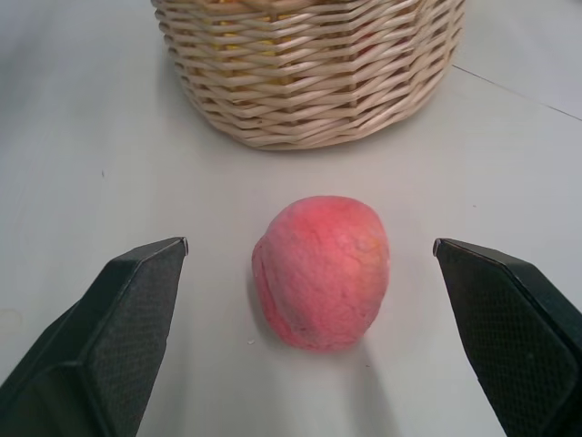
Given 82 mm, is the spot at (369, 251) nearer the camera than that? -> nope
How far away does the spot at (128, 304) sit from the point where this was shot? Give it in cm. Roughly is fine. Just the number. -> 7
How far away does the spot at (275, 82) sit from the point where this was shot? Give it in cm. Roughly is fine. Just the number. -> 19
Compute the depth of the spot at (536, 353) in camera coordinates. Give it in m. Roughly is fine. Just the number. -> 0.06
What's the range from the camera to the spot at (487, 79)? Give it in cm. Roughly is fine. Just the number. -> 27
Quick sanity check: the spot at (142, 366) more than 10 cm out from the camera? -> nope
